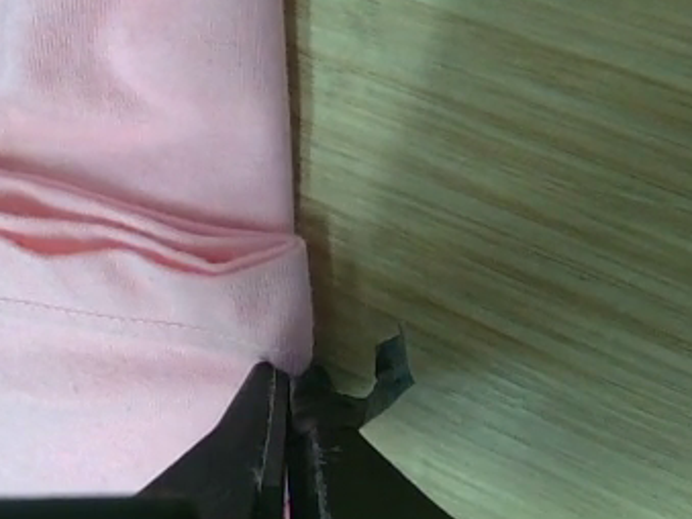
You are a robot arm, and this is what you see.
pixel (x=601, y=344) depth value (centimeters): 12.0
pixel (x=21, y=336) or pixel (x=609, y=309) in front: pixel (x=609, y=309)
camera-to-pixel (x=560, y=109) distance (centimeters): 10.5
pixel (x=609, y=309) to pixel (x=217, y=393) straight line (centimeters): 7.6
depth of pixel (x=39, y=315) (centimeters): 16.6
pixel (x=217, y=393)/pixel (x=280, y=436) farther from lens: pixel (x=217, y=393)
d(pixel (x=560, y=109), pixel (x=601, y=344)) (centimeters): 3.7
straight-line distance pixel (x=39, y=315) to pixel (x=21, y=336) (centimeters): 1.1
